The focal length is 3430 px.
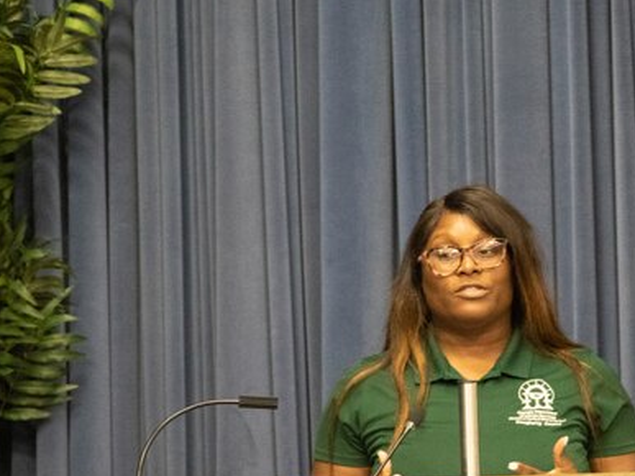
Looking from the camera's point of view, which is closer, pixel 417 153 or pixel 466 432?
pixel 466 432

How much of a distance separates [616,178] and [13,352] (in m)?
2.09

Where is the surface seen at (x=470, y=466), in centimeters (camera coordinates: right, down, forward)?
(32, 48, 724)

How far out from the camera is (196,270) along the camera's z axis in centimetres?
1193

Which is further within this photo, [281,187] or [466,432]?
[281,187]

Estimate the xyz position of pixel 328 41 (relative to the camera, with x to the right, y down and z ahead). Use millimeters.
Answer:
(40, -672, 11771)

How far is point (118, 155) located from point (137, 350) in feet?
2.23

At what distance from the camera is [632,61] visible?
37.5ft

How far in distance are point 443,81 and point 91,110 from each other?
48.3 inches

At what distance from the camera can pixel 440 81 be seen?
1170cm

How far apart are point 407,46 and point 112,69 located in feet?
3.40

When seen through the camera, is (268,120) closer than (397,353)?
No

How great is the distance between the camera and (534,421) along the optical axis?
8.16 metres

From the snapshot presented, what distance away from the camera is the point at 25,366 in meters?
11.4

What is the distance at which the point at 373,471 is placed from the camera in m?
8.23

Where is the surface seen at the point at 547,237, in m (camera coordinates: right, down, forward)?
(0.77, 0.00, 11.48)

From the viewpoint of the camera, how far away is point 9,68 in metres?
10.9

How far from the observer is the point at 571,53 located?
37.5ft

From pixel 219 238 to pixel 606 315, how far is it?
1.37m

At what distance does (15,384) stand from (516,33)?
2.05m

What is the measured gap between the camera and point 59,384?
457 inches
